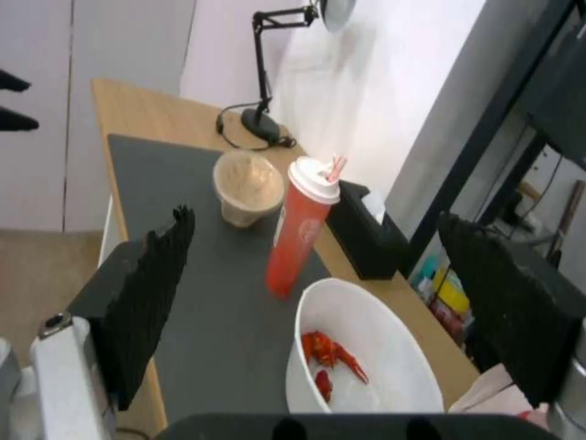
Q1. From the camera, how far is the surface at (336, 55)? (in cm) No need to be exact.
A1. 107

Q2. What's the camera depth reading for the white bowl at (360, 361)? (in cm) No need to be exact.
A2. 52

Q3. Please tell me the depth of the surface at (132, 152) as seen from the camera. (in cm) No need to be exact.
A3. 64

